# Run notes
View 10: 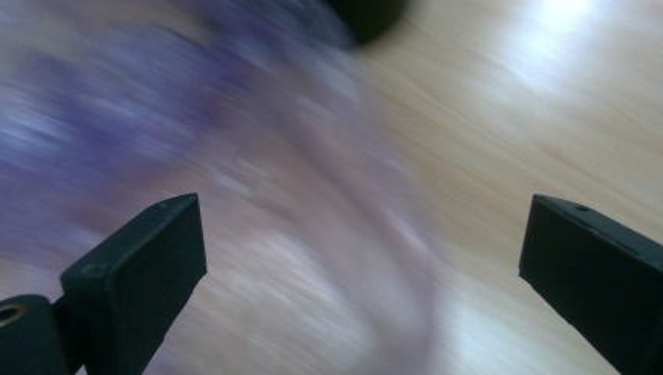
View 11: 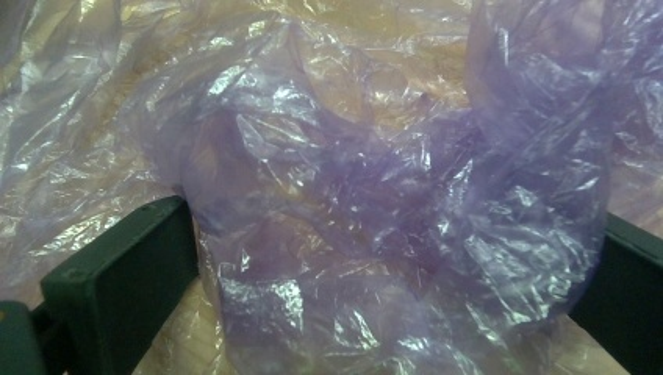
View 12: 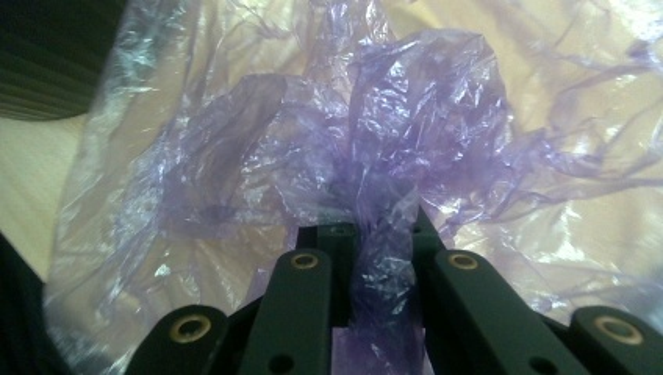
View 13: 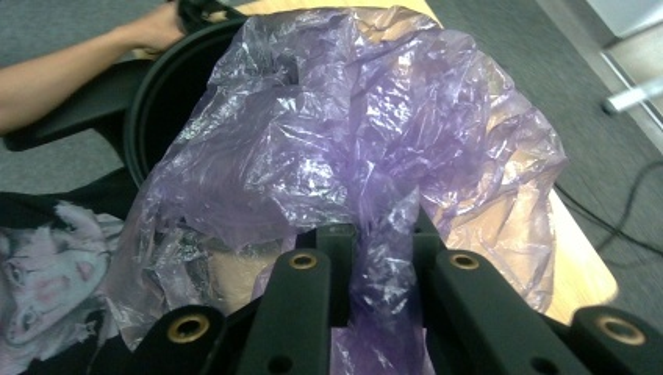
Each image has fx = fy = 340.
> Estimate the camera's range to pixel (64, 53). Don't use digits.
Five hundred forty-nine millimetres.
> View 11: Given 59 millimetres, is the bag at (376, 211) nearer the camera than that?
No.
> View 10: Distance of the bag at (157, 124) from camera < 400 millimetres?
Yes.
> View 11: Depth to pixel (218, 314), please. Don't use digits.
Eighty-three millimetres.
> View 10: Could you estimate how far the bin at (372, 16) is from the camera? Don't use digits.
Two hundred seventy-one millimetres.
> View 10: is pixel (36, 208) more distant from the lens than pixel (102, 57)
No.
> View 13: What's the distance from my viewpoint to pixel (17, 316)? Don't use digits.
Four hundred thirteen millimetres.
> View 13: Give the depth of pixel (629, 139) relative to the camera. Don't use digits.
One thousand four hundred thirty-four millimetres.
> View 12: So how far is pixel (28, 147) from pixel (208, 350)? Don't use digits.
Two hundred thirty-nine millimetres.
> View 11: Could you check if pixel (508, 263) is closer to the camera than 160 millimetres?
Yes.
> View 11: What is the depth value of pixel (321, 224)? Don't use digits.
Eighty-seven millimetres.
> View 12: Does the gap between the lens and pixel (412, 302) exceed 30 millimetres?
Yes.
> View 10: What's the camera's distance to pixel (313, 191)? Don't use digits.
One hundred ninety-eight millimetres.
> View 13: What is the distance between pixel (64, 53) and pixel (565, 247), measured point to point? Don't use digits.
Nine hundred ten millimetres.
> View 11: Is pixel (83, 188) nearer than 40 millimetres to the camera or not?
No.
